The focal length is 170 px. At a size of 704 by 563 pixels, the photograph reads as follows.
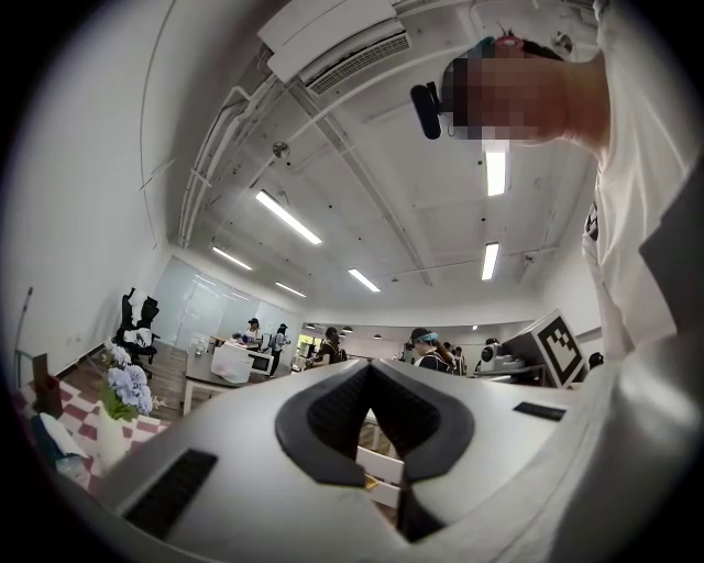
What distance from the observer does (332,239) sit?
12.117 feet

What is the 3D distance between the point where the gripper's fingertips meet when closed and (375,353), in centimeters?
499.5

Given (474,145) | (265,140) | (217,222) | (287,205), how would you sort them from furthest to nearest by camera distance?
(217,222) > (287,205) > (265,140) > (474,145)

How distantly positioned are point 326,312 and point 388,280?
2.34m

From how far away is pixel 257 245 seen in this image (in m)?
4.38

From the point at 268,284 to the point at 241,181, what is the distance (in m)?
3.40

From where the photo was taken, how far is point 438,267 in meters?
3.60

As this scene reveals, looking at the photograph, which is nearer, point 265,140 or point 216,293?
point 265,140

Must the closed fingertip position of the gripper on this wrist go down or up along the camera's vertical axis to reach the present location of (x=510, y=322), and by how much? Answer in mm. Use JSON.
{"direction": "down", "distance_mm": 1047}

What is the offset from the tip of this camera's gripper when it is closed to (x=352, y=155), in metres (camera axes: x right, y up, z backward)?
(-0.119, 1.470, -1.576)

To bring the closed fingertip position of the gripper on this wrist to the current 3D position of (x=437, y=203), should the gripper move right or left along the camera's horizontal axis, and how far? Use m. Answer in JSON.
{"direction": "right", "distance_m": 1.143}

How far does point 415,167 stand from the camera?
1886 mm

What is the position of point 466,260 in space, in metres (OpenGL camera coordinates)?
(2.318, 0.371, -3.319)

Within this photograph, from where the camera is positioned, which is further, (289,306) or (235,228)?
(289,306)

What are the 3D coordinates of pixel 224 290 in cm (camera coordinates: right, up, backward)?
(-391.8, -40.3, -395.7)

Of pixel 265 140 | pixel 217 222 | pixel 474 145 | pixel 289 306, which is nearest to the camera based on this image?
pixel 474 145

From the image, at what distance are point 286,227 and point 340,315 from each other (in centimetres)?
308.0

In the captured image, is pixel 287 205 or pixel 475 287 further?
pixel 475 287

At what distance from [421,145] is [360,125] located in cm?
75.3

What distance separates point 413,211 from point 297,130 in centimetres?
205.4

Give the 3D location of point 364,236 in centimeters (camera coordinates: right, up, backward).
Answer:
(5.6, 84.3, -344.3)

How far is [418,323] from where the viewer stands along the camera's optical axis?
13.579 ft

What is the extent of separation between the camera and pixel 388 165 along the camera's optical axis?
1.93 meters

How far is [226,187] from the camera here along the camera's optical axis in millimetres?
2533

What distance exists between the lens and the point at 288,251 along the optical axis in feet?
14.67

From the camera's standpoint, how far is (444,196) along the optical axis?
215.4cm

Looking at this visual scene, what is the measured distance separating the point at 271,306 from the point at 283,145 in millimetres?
4773
